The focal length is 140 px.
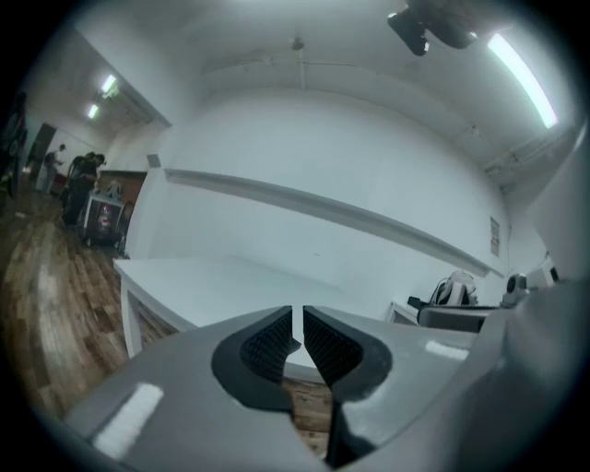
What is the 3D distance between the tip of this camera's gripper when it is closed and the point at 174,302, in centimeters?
36.1

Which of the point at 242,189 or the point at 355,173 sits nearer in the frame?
the point at 355,173

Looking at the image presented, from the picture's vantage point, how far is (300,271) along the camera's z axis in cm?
120.1

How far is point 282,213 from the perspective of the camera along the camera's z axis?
1.26 meters

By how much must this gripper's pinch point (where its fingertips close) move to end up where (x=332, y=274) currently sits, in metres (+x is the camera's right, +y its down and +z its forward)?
(0.310, 0.274, 1.069)

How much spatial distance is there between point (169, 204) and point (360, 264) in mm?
2300

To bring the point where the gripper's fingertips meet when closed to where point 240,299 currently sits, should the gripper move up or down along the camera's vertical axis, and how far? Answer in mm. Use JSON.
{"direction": "down", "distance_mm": 160}

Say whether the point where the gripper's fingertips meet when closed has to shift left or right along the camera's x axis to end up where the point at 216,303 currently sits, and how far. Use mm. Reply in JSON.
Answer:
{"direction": "left", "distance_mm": 240}

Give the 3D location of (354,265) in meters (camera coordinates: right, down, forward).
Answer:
(0.518, 0.250, 1.171)

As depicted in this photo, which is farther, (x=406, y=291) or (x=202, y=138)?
(x=202, y=138)

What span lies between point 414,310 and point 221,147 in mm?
2382

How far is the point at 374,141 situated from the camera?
1.13 metres

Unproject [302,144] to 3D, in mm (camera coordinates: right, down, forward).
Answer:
(64, -876, 1170)

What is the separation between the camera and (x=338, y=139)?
1152mm

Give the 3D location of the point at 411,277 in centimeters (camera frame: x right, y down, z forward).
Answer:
(113.7, 39.5, 111.3)

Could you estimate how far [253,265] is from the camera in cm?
104.6

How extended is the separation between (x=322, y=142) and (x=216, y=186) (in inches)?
46.55

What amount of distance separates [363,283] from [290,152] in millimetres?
1369

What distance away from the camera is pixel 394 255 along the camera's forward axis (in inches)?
45.20

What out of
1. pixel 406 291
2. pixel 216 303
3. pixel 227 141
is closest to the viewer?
pixel 216 303

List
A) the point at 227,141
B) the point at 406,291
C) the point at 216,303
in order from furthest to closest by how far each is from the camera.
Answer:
the point at 227,141, the point at 406,291, the point at 216,303

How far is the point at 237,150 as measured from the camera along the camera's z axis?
3.978ft

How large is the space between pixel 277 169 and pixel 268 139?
375mm

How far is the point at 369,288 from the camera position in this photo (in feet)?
3.75

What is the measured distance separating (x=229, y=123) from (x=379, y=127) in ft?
5.54

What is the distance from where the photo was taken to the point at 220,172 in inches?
47.16
